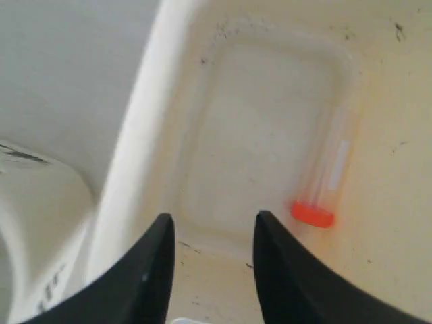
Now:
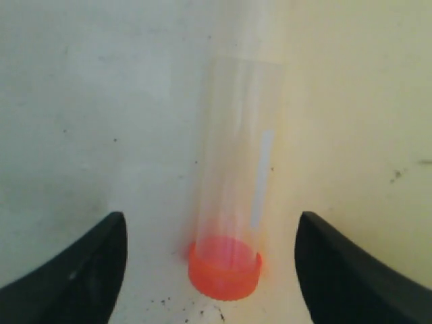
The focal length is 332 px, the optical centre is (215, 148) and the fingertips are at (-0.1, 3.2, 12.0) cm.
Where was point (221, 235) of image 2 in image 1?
[312, 191]
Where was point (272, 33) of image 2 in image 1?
[357, 97]
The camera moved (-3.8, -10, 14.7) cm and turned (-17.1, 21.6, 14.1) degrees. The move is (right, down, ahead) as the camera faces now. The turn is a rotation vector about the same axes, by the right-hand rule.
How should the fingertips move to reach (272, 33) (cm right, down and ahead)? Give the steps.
Same point in image 1: (357, 97)
Lens distortion: small
Without the rotation = (357, 97) rotated by (17.1, -21.6, -14.1) degrees = (202, -24)
Disparity in x = 202 - 272 = -70 px
Pixels from centre = 202 - 215 = -13 px
Depth = (focal length * move right - pixels from centre * move ahead) / disparity = (332 * (-3.8) - (-13) * 14.7) / (-70) = (-1261.6 - (-191.1)) / (-70) = -1070.5 / (-70) = 15.3 cm
Right of the camera = (x - centre x) * depth / focal length = (272 - 215) * 15.3 / 332 = 2.6 cm
Down from the camera = (y - centre y) * depth / focal length = (33 - 148) * 15.3 / 332 = -5.3 cm
Offset = (right, down, depth) - fingertips = (2.6, -5.3, 15.3) - (-0.1, 3.2, 12.0) = (2.7, -8.5, 3.3) cm
Between the fingers? no
